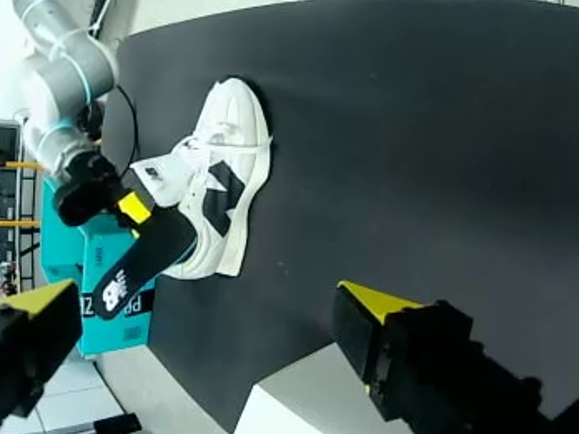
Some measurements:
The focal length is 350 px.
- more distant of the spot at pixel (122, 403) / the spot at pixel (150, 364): the spot at pixel (122, 403)
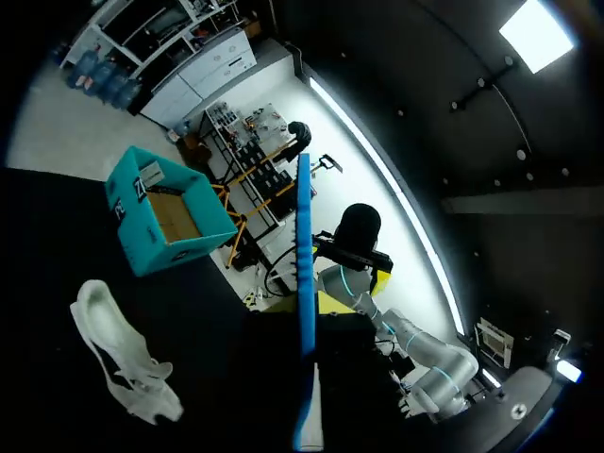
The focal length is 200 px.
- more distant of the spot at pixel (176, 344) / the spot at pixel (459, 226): the spot at pixel (459, 226)
